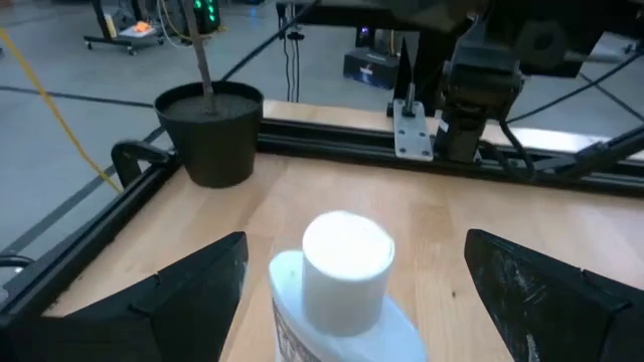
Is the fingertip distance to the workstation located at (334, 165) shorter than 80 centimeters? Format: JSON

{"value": true}

